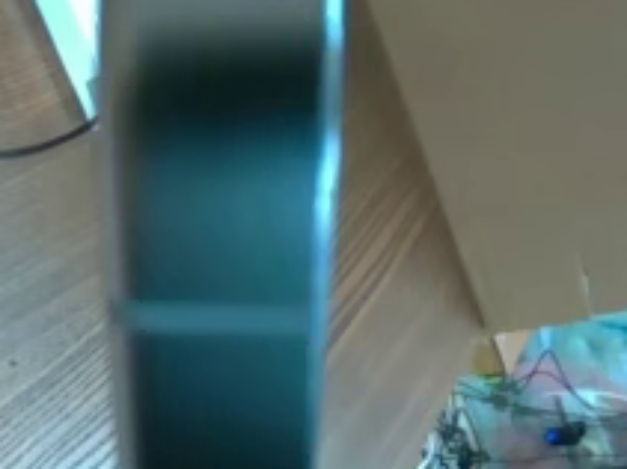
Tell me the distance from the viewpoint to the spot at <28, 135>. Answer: It's roughly 51.8 cm from the lens.
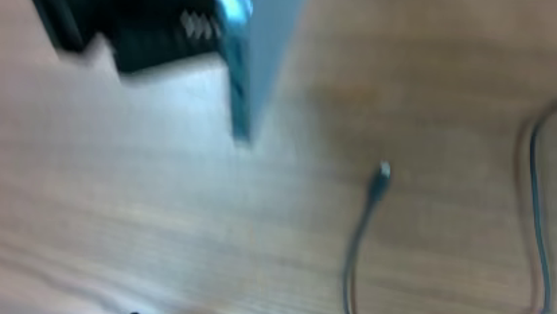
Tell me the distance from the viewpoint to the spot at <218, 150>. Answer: It's roughly 44.5 cm from the lens.
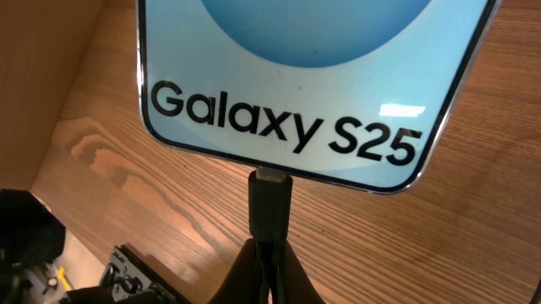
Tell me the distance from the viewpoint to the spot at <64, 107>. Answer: It's roughly 69.8 cm from the lens.
